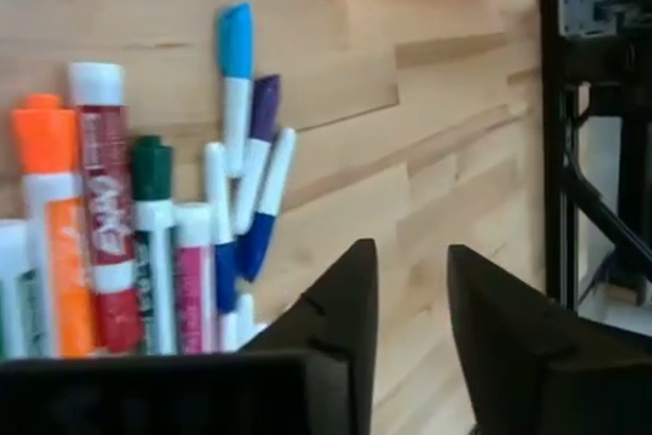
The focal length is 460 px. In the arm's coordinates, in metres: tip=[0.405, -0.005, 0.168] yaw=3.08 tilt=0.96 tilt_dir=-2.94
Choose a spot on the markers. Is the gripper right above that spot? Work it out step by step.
Markers: pixel (144, 230)
Going straight down, the gripper lands at: (130, 203)
Error right in the image ≈ 0.005 m
Error up in the image ≈ -0.012 m
Image right, in the arm's axes = (cos(yaw), sin(yaw)) = (cos(3.08), sin(3.08)) = (-0.998, 0.062)
Image up, in the arm's axes = (-sin(yaw), cos(yaw)) = (-0.062, -0.998)
Move = error right × image right + error up × image up = 0.005 × (-0.998, 0.062) + (-0.012) × (-0.062, -0.998) = (-0.004, 0.012) m
New position = tip + move = (0.405, -0.005) + (-0.004, 0.012) = (0.401, 0.007) m
Distance to move = √((-0.004)² + 0.012²) = 0.013 m
Lined up (within 0.02 m)? 0.013 < 0.02, so yes
